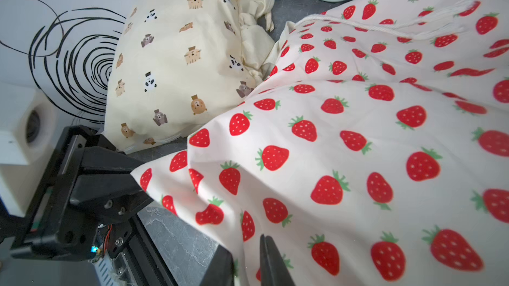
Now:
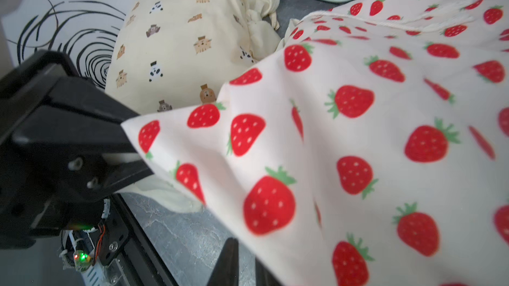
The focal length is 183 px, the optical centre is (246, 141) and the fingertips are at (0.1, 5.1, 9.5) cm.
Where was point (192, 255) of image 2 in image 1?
[186, 253]
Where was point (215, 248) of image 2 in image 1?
[206, 248]
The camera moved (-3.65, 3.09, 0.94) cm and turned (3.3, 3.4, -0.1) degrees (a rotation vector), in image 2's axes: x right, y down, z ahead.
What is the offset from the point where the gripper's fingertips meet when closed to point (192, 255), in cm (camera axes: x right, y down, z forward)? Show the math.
Same point in image 1: (186, 253)
Lens distortion: small
With the camera's turn undone = (186, 253) rotated by (-3.3, -3.4, 0.1) degrees = (171, 271)
Shift in x = 171 - 192 = -21 px
Pixels from centre = 171 - 246 = -75 px
Depth = (focal length × move right - pixels from centre × move ahead) / shift = (183 × (-3.65) - (-75) × 0.94) / (-21) = (-667.95 - (-70.5)) / (-21) = -597.45 / (-21) = 28.5 cm
Right of the camera ≈ -8.5 cm
Down from the camera ≈ 16.6 cm
From the fingertips = (right, down, depth) - fingertips = (-8.5, 16.6, 28.5) - (0.1, 5.1, 9.5) = (-8.6, 11.5, 19.0) cm
Between the fingers? no
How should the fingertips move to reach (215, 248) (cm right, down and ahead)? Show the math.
Same point in image 1: (206, 248)
Lens distortion: small
With the camera's turn undone = (206, 248) rotated by (-3.3, -3.4, 0.1) degrees = (193, 264)
Shift in x = 193 - 215 = -22 px
Pixels from centre = 193 - 246 = -53 px
Depth = (focal length × move right - pixels from centre × move ahead) / shift = (183 × (-3.65) - (-53) × 0.94) / (-22) = (-667.95 - (-49.82)) / (-22) = -618.13 / (-22) = 28.1 cm
Right of the camera ≈ -4.8 cm
Down from the camera ≈ 15.3 cm
From the fingertips = (right, down, depth) - fingertips = (-4.8, 15.3, 28.1) - (0.1, 5.1, 9.5) = (-4.9, 10.2, 18.6) cm
Between the fingers? no
